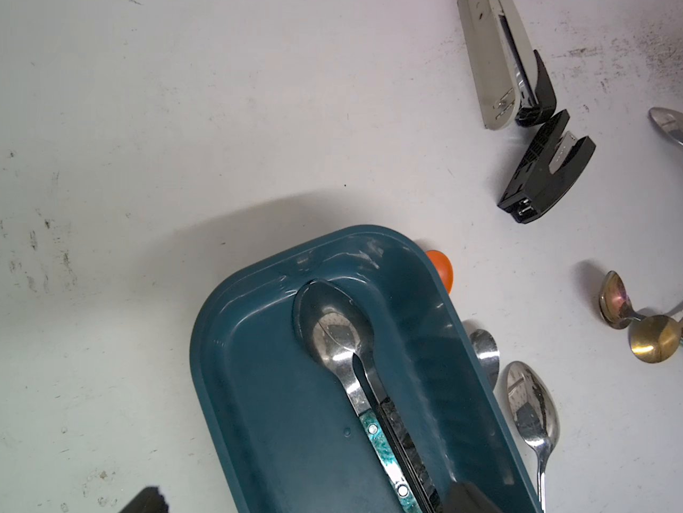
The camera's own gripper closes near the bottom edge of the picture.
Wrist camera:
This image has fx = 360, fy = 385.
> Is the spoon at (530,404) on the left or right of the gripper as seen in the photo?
right
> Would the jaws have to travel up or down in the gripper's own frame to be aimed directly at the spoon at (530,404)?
down
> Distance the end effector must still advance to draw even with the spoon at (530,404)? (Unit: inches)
6.5
